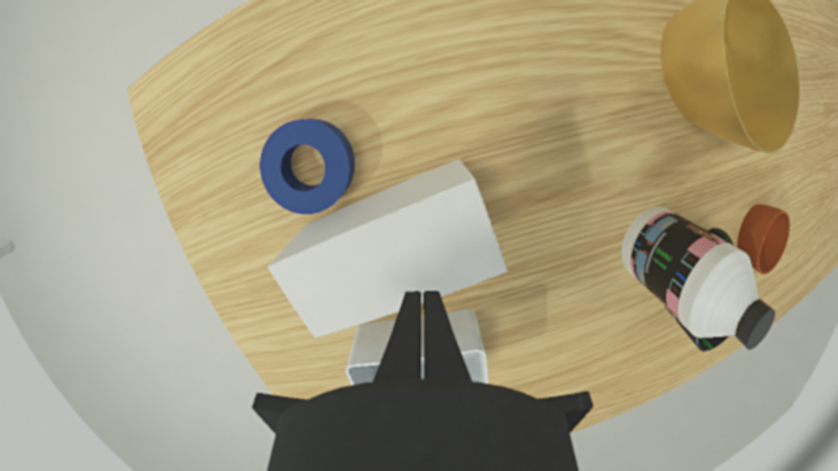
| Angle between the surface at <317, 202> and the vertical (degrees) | 90 |
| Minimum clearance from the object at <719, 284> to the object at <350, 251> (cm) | 12.6 |
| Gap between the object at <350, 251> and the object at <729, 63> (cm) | 17.9 |
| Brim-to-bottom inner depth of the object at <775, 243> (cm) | 3.7 |
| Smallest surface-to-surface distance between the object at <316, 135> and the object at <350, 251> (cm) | 0.7 |
